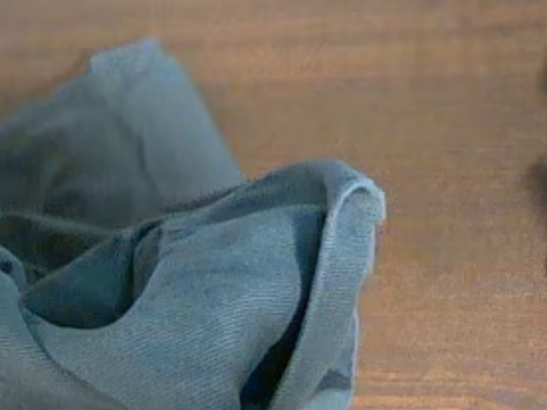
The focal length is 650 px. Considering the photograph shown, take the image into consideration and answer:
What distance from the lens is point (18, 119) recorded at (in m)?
0.54

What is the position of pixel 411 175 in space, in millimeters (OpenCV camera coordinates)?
(107, -23, 514)

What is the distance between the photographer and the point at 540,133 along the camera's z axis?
0.53 metres

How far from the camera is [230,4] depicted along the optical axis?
1.929 feet

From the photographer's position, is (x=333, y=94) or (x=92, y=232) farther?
(x=333, y=94)

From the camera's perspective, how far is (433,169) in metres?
0.52

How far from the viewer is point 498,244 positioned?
0.49 metres

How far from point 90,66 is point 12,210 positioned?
149 millimetres

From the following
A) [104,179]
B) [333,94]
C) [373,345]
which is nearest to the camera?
[373,345]

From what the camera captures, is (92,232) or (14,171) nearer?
(92,232)

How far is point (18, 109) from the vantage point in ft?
1.79

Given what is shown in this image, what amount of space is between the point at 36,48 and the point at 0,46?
0.116ft

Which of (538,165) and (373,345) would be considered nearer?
(373,345)

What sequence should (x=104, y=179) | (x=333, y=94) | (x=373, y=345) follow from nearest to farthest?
(x=373, y=345), (x=104, y=179), (x=333, y=94)

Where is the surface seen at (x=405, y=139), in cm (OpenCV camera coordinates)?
(10.5, -5.3, 52.6)

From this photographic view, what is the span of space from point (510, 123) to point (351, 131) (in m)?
0.13

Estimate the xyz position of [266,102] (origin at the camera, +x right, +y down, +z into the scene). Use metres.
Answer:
(-0.007, -0.087, 0.546)

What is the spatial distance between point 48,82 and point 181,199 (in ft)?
0.59

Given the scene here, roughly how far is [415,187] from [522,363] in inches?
5.87

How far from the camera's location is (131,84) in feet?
1.78

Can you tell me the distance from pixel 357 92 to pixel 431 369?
0.761ft

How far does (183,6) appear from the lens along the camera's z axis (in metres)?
0.59

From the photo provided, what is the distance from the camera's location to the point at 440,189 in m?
0.51
